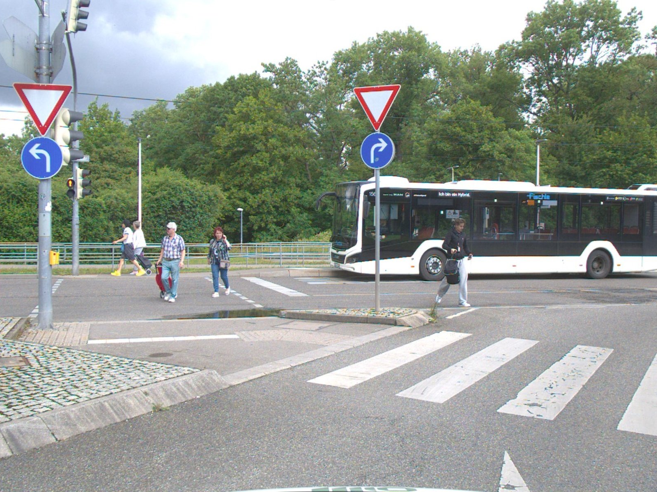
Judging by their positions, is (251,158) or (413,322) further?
(251,158)

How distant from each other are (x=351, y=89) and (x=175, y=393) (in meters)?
6.77

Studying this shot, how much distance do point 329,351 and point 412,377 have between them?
165 centimetres

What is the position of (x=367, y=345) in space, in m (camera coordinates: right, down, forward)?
(0.52, 1.28, 9.00)

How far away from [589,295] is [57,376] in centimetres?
1305

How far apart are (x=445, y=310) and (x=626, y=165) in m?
47.5

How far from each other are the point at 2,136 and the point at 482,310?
69.0 m

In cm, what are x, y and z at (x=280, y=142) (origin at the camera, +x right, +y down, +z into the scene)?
(-452, -925, 6219)

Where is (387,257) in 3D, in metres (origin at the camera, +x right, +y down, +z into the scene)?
(1.78, 0.33, 19.96)

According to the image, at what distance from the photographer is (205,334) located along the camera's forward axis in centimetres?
957

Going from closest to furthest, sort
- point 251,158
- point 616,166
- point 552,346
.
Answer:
point 552,346 → point 616,166 → point 251,158

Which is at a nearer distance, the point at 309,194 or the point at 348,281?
the point at 348,281

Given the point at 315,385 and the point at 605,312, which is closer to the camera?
the point at 315,385

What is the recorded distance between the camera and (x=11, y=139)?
59963 millimetres

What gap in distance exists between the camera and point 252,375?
697 cm

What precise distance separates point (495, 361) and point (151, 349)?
4.28 m

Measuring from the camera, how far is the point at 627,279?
21254 millimetres

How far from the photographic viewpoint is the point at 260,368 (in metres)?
7.37

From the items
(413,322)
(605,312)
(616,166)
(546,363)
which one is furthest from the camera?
(616,166)

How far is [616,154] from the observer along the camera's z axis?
54235mm

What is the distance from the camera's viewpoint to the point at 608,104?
226 feet

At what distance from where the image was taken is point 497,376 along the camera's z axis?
7212 millimetres

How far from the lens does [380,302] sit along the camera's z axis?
14.1m
